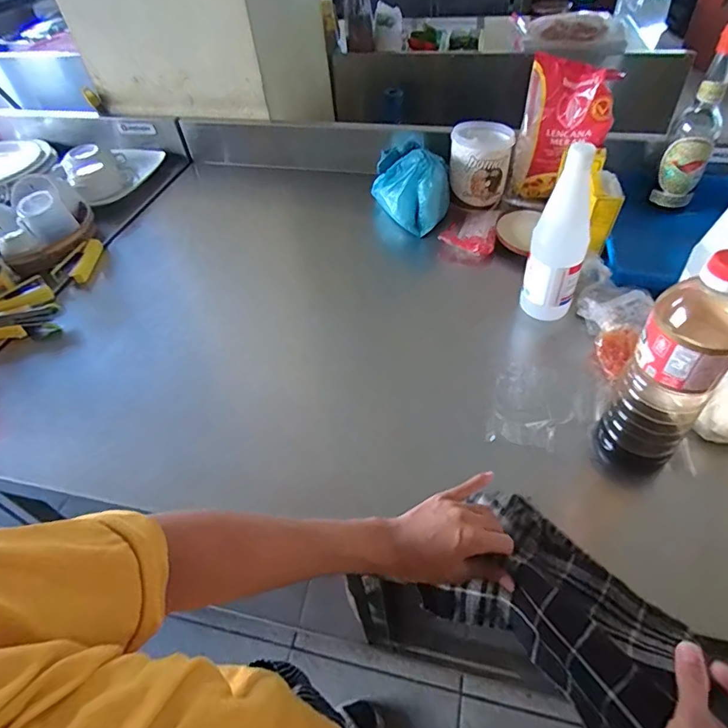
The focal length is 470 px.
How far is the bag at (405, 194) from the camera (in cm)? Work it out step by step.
Endpoints: (414, 139), (414, 237)
True span ≈ 17.8 cm
Span in pixels = 237 - 139 = 98 px
Depth = focal length * true span / span in pixels = 470 * 17.8 / 98 = 85.4 cm
